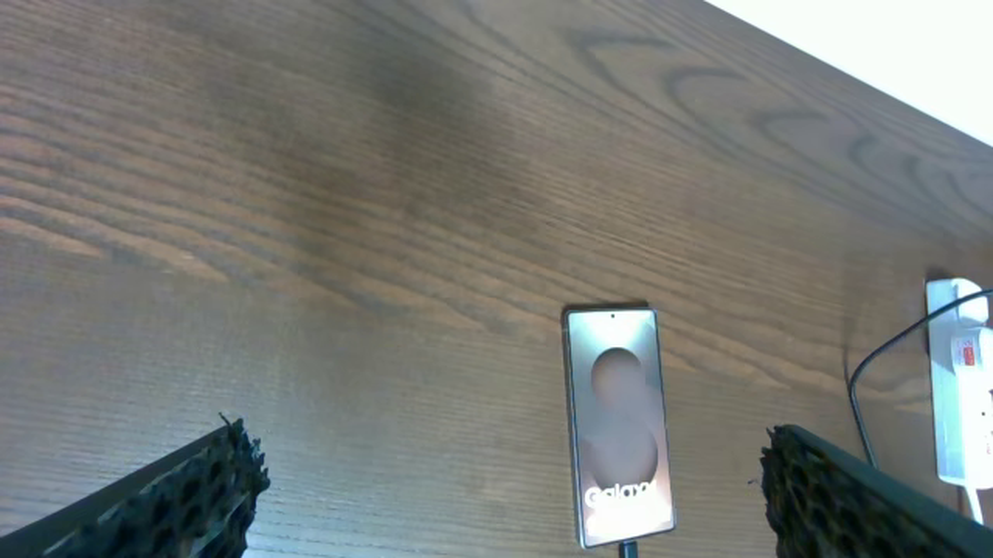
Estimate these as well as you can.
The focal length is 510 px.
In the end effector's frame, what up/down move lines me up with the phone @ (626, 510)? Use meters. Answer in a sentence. The up/down offset of the phone @ (626, 510) from the tool axis, in the tool frame, is 0.226m down.
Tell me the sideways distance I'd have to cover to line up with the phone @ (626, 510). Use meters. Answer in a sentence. Centering the tool tip on the phone @ (626, 510) calls for a sideways translation of 0.088m to the right.
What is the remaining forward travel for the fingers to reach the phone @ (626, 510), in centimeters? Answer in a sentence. The approach depth from the fingertips to the phone @ (626, 510) is about 17.2cm.
